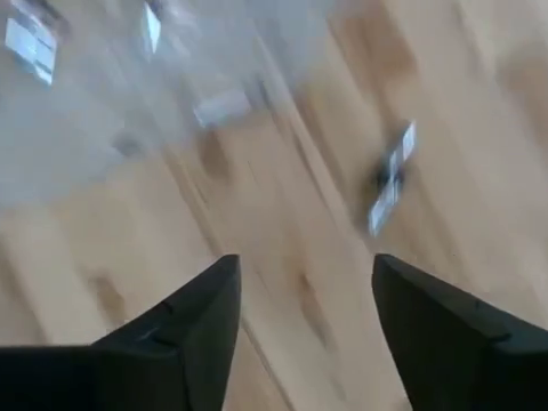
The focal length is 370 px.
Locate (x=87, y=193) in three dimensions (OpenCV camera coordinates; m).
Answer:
(-0.131, -0.008, 0.259)

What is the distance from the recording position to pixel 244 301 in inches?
9.88

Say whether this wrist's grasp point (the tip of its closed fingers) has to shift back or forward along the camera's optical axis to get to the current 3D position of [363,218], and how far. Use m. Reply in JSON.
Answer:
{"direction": "forward", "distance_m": 0.141}

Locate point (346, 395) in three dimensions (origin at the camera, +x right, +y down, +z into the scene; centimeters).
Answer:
(4.9, 12.7, 24.5)

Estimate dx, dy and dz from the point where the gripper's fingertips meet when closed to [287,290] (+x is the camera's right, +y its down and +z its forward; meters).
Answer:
(-0.003, 0.039, 0.141)

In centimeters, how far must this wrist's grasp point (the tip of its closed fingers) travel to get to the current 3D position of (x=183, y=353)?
5.8

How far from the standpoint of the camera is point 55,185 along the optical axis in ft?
0.854

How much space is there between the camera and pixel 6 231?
0.260 metres

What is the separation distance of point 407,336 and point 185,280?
193 mm

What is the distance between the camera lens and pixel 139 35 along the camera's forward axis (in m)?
0.263

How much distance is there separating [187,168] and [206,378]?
0.202 meters

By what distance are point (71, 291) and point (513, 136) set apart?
12.69 inches

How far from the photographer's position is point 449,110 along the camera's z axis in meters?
0.251

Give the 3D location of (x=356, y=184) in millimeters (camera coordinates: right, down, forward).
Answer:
(57, -14, 252)

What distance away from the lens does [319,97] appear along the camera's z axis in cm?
25.6

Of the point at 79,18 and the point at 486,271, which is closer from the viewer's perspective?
the point at 486,271

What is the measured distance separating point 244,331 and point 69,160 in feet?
0.563

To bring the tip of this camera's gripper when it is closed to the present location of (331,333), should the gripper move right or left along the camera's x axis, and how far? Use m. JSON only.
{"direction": "right", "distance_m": 0.027}

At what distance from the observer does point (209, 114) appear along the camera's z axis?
0.258 meters

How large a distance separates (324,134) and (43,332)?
23.8 cm

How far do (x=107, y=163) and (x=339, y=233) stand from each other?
16.8 centimetres

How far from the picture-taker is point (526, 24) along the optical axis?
0.826 ft

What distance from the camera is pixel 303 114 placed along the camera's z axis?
0.256 meters
